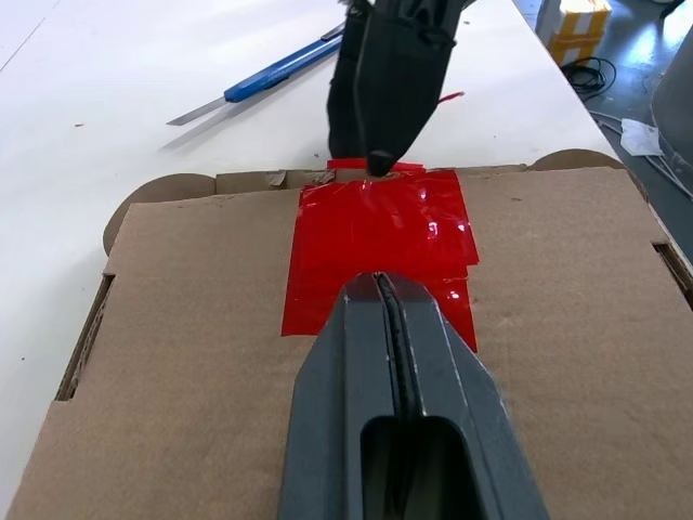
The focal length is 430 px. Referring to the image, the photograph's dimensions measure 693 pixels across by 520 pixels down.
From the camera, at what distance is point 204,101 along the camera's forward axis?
0.262 metres

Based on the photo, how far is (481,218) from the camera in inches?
4.89

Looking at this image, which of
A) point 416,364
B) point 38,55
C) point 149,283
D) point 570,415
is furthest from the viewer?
point 38,55

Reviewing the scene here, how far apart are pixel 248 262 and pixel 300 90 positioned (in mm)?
172

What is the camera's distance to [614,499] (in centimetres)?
7.9

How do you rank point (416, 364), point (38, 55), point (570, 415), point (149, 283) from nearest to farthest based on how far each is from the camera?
point (416, 364), point (570, 415), point (149, 283), point (38, 55)

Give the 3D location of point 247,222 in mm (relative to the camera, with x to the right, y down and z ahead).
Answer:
(-30, -12, 131)

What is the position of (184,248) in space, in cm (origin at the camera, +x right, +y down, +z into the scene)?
(-4.9, -0.4, 12.9)

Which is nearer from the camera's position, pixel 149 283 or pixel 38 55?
pixel 149 283

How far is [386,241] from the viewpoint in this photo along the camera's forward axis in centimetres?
12.0

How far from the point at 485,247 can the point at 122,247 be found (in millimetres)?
108

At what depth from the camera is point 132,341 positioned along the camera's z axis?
0.358 feet

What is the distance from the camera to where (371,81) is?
120 mm

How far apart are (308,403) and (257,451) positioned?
0.031 m

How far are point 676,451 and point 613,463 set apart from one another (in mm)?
12

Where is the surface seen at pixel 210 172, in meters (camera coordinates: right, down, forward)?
(-0.070, -0.046, 0.220)

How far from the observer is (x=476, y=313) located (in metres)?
0.105

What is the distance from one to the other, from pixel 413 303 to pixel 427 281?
3.8 centimetres

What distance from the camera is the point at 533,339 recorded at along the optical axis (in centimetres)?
10.0

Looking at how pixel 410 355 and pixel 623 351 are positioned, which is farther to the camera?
pixel 623 351

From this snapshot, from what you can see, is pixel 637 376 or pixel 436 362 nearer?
pixel 436 362

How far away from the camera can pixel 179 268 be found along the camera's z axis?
12.4cm

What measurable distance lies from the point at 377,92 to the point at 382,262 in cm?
4.8
